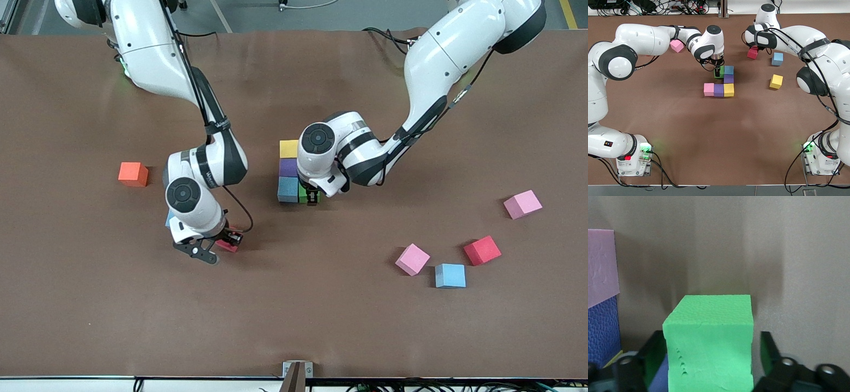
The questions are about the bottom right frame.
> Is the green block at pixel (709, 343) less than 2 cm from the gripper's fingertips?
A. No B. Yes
A. No
